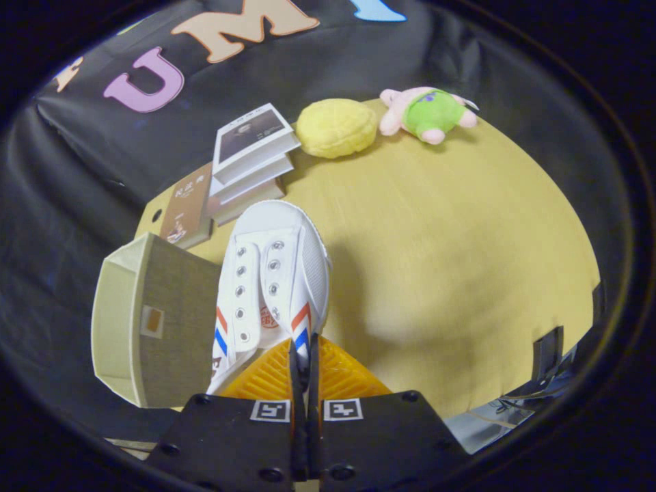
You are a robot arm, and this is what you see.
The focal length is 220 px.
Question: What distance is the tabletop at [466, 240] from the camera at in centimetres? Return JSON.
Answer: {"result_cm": 23.8}

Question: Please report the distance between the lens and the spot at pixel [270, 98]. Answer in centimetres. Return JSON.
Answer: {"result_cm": 52.3}

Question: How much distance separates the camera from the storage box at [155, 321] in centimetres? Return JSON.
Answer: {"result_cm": 20.0}

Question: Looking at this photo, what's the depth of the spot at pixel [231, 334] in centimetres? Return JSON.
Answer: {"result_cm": 13.1}

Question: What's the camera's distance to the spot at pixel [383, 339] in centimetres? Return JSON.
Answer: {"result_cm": 22.3}

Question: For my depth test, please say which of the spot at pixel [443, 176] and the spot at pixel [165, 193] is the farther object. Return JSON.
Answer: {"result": "spot at pixel [165, 193]"}

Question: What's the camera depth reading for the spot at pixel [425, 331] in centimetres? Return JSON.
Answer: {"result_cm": 21.1}

